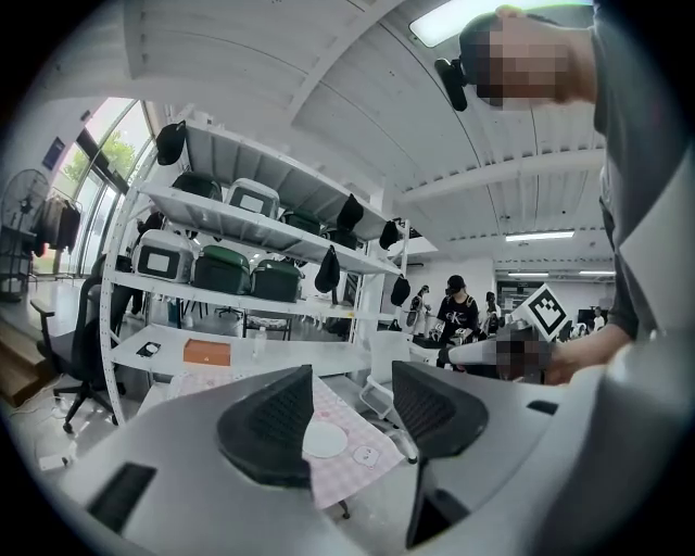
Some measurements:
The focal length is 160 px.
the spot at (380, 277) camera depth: 1979 millimetres
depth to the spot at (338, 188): 1065 millimetres
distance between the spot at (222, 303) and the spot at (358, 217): 943 millimetres
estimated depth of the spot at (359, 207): 1036 millimetres
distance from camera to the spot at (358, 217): 1062 millimetres
